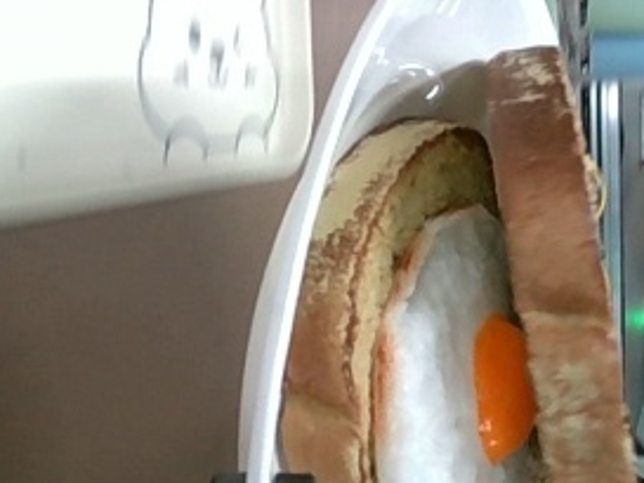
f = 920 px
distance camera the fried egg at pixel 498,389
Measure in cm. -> 20.8 cm
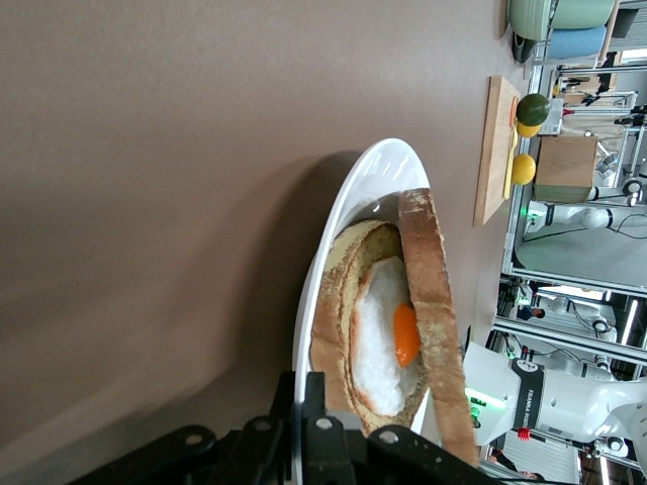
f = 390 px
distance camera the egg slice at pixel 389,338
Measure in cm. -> 18.7 cm
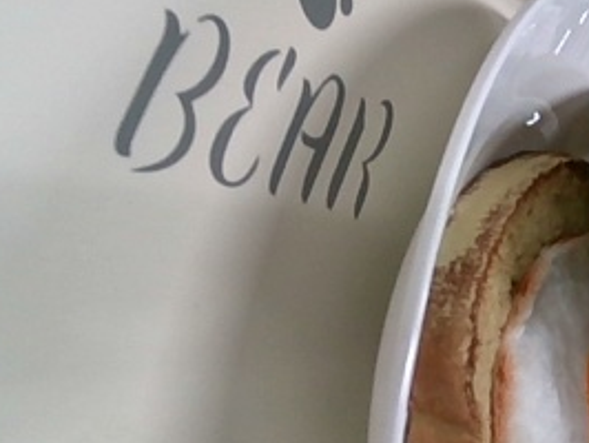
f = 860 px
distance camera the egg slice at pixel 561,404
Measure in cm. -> 19.0 cm
